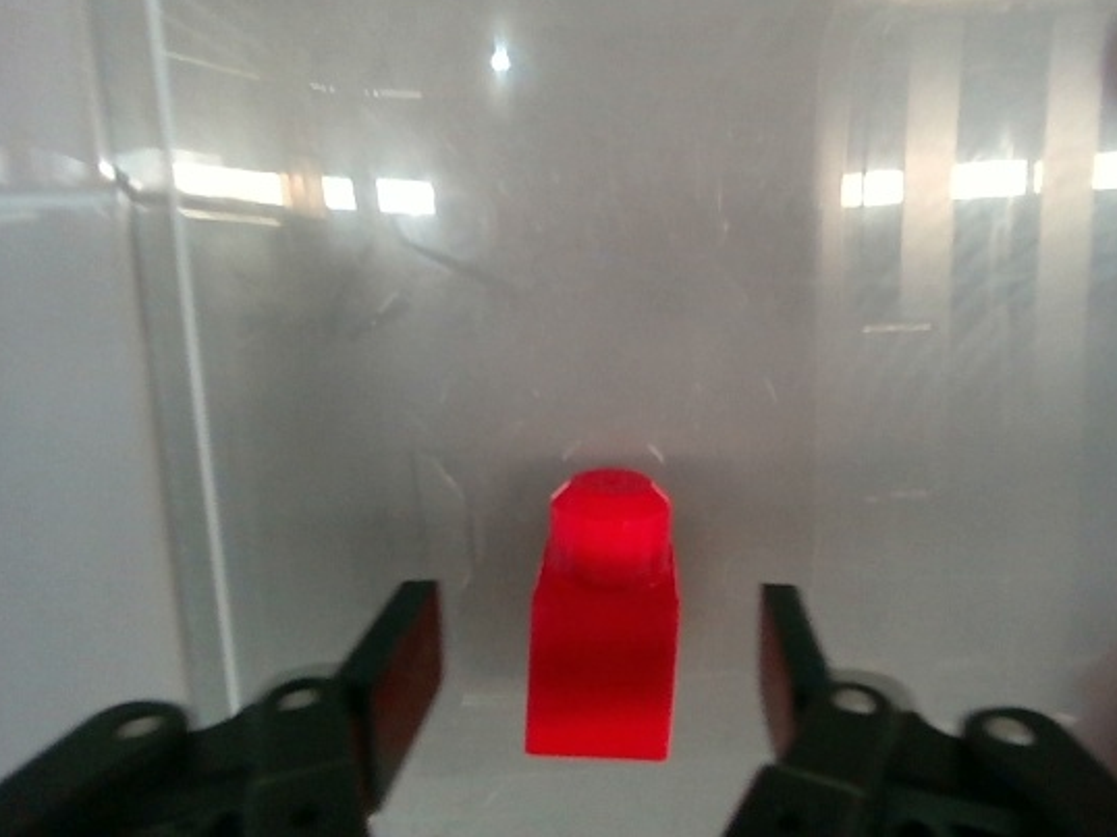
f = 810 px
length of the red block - 0.06 metres.
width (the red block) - 0.03 metres.
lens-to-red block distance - 0.16 metres.
